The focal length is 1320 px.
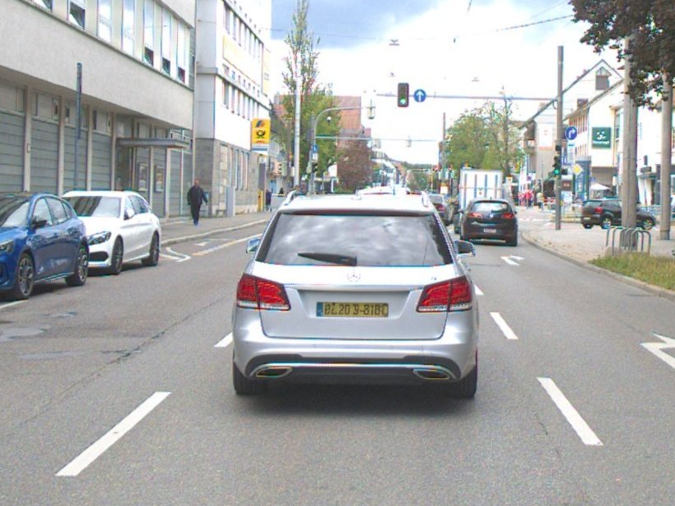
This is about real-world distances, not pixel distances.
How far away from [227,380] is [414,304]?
8.46 feet

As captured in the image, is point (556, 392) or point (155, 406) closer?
point (155, 406)

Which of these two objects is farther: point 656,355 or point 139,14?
point 139,14

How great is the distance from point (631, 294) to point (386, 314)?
1364cm

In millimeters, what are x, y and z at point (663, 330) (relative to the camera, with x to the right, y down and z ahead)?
(3989, 899, 16105)

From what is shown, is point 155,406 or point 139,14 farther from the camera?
point 139,14

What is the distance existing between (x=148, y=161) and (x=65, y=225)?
99.1 feet

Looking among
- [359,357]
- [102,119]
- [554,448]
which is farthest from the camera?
[102,119]

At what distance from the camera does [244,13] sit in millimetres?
71500

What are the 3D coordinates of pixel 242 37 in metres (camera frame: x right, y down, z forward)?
(-5.09, -10.94, 70.53)

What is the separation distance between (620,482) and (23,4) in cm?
2542

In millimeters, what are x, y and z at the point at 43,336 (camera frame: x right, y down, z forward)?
(-3115, 839, 14342)

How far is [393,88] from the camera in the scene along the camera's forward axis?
190 feet

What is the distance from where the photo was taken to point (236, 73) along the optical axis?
68.4 m

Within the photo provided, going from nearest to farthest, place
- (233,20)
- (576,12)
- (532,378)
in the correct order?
(532,378)
(576,12)
(233,20)

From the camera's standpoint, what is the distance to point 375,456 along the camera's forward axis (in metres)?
8.28

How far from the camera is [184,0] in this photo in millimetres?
51979

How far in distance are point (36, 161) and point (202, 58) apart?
88.9 feet

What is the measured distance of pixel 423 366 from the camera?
8905 mm

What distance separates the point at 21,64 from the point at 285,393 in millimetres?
22661

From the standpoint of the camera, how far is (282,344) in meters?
8.94

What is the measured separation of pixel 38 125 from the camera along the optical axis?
116ft

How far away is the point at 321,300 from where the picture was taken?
8837 millimetres
